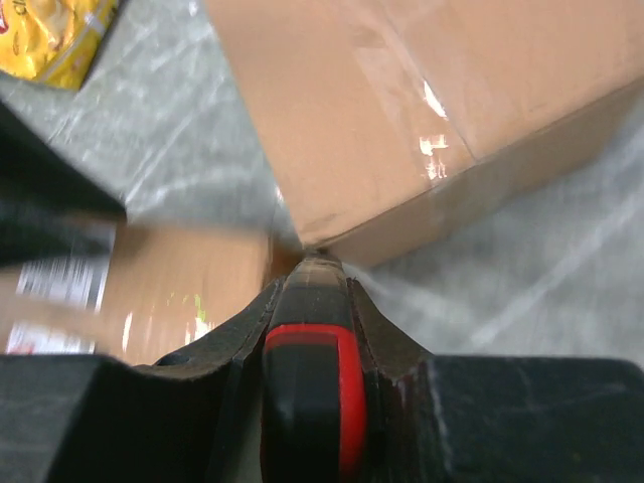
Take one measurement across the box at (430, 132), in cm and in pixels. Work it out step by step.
Actual size ≈ 16.9 cm
Edges: (258, 132), (612, 132)
Size in the image = 612 − 258 = 354 px
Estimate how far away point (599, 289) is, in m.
0.223
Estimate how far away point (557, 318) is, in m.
0.228
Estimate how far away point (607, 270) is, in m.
0.224
